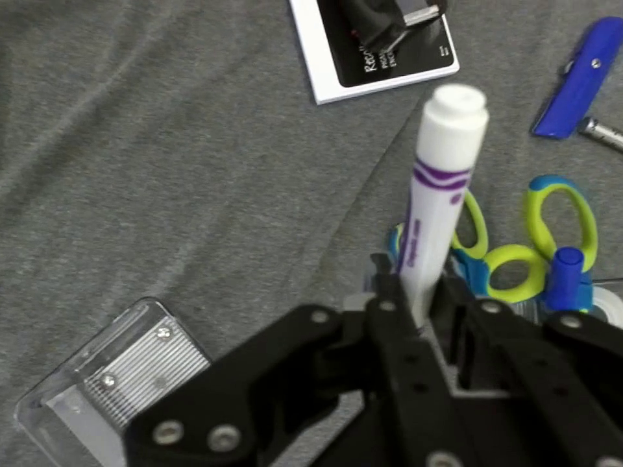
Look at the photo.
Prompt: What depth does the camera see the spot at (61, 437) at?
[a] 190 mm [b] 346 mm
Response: [b] 346 mm

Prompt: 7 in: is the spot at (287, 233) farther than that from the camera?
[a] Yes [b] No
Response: [a] Yes

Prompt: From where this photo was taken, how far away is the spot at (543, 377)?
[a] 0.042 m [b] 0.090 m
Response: [b] 0.090 m

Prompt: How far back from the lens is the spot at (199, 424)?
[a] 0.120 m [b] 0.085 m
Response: [b] 0.085 m

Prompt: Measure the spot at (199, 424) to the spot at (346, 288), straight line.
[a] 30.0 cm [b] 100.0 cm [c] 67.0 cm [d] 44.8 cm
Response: [a] 30.0 cm

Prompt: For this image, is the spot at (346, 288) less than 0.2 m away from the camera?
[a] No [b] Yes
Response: [a] No

